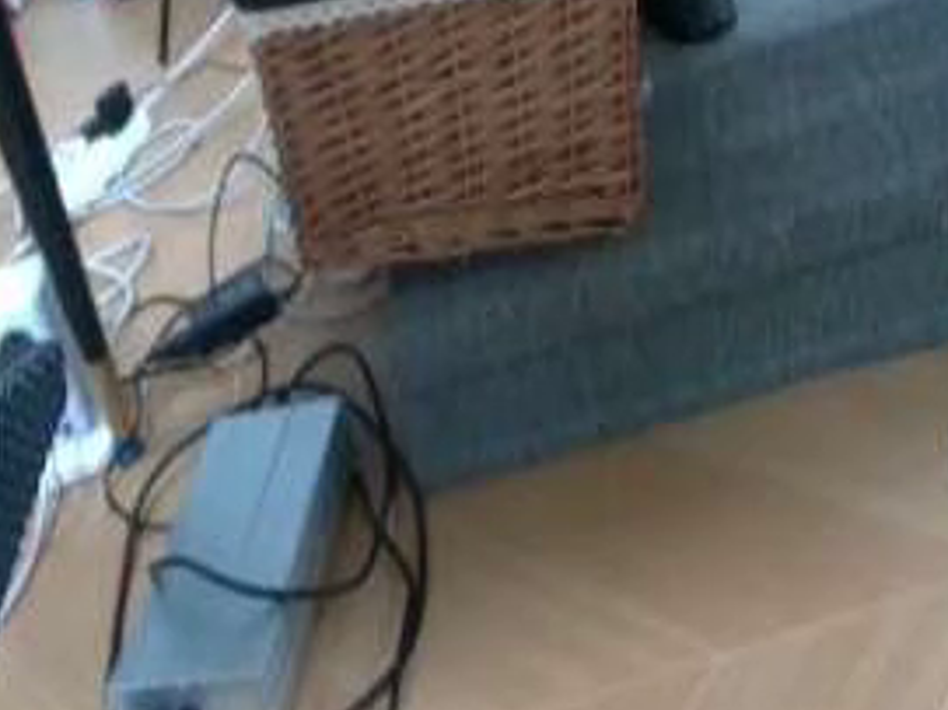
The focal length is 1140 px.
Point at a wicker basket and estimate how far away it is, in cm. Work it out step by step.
Pixel: (456, 113)
Edge pixels: (279, 142), (639, 87)
Apparent size = √((639 − 279)² + (142 − 87)²) = 364 px
True size ≈ 28.3 cm
Distance = focal length × true size / apparent size = 1140 × 28.3 / 364 = 88.6 cm
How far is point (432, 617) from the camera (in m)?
0.88
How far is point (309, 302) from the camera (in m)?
1.22
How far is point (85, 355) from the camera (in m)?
1.08
